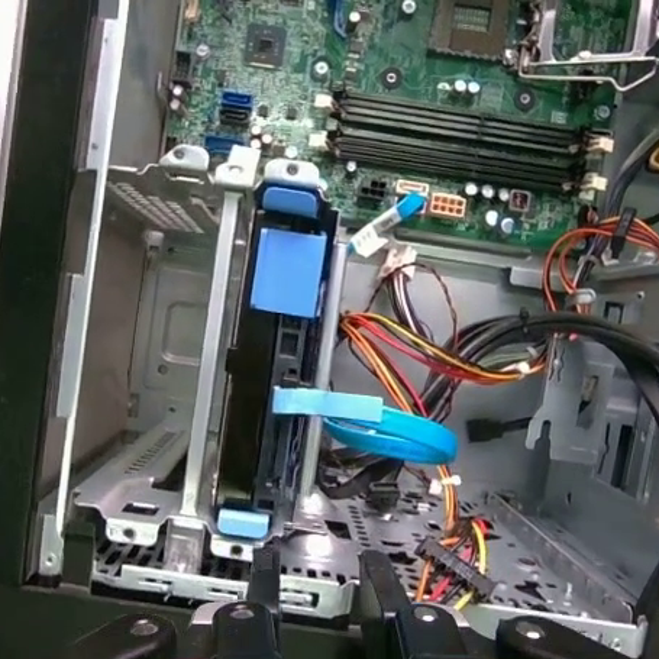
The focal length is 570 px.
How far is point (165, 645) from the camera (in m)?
0.101
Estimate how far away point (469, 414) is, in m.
0.341
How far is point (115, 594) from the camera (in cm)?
17.7
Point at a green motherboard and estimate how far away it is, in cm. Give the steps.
Pixel: (381, 65)
Endpoints: (170, 100), (607, 129)
Span in the image = sqrt((607 - 170)^2 + (129 - 100)^2) = 438 px
Real span ≈ 23.6 cm
Distance = focal length * real span / span in the image = 570 * 23.6 / 438 = 30.7 cm
